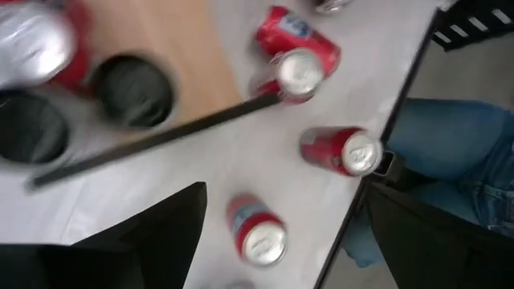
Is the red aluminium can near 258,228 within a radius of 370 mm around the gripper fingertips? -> yes
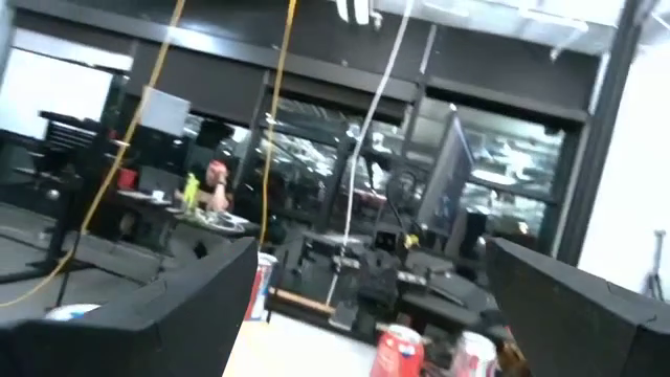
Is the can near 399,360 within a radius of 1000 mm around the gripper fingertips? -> yes
